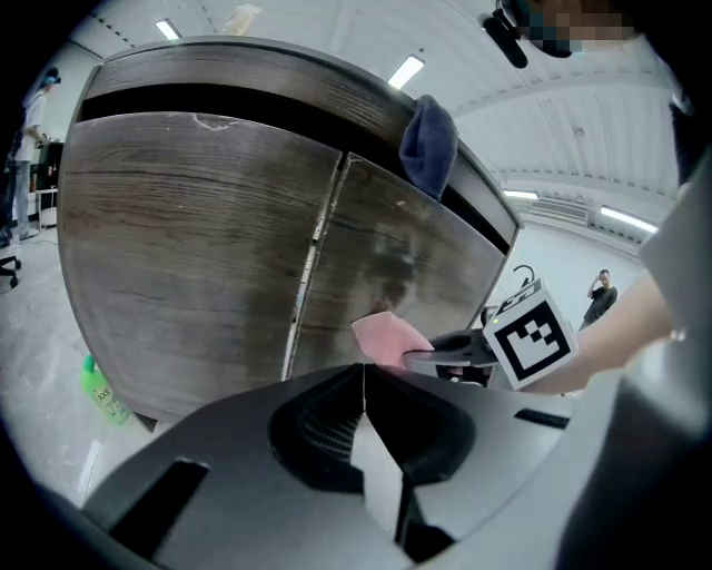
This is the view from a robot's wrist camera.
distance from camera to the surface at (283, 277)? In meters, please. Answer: 0.167 m
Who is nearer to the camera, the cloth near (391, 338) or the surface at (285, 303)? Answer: the surface at (285, 303)
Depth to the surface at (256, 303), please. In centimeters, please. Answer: 16.7 cm
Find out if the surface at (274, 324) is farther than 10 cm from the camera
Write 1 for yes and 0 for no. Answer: 1
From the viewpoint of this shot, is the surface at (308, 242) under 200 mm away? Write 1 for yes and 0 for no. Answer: 1
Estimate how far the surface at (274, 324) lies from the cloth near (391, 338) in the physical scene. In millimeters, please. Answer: 154 mm
